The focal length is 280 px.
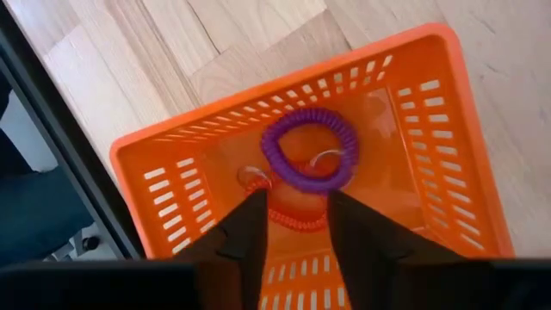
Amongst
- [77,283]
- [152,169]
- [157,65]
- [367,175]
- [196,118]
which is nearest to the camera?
[77,283]

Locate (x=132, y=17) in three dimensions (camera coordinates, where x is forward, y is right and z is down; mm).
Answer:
(186, -96, -91)

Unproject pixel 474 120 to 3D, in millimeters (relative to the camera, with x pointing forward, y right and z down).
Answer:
(102, 74, -12)

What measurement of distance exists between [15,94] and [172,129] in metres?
0.180

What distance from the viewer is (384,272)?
2.45 inches

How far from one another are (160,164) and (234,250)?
110 mm

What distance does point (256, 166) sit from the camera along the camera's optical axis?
17.9cm

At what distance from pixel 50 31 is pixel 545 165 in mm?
331

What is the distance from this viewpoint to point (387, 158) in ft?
0.541

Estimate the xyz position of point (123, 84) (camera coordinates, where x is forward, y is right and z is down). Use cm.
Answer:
(19.7, -10.7, -4.9)

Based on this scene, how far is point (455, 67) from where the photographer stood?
9.9 centimetres

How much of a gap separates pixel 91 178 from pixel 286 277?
6.32 inches

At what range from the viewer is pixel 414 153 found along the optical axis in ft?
0.514

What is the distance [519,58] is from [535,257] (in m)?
0.114

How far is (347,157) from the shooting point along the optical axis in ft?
0.518

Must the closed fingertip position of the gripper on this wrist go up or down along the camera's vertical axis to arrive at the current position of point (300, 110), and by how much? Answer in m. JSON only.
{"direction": "up", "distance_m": 0.043}

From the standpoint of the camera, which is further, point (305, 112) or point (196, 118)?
point (305, 112)

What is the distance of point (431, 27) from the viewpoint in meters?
0.097

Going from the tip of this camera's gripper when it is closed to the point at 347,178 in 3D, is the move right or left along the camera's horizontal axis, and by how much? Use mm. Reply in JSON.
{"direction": "right", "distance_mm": 31}

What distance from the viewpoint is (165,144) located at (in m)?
0.146

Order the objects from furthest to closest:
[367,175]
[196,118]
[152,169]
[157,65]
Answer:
1. [157,65]
2. [367,175]
3. [152,169]
4. [196,118]

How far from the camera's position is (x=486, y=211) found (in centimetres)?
10.9

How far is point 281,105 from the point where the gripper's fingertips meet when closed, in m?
0.054

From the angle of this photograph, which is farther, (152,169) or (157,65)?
(157,65)

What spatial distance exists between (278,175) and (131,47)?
0.441ft

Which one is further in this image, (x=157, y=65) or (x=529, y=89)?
(x=157, y=65)

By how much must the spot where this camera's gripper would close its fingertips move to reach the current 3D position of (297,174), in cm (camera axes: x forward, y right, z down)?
(5.3, 0.3, -0.6)
